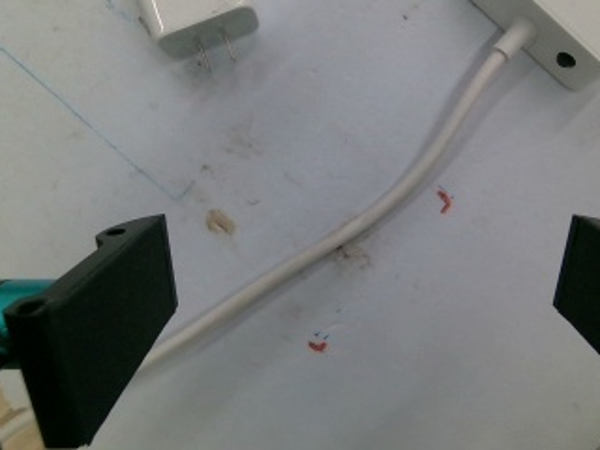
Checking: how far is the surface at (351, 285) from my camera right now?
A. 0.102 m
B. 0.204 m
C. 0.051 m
B

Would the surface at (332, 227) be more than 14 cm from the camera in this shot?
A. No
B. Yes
B

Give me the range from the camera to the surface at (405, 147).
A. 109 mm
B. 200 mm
B

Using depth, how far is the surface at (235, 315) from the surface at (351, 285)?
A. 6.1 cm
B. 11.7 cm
A

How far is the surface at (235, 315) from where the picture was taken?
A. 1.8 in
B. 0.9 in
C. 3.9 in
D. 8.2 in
D

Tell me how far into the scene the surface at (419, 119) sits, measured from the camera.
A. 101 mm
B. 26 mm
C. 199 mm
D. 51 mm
C

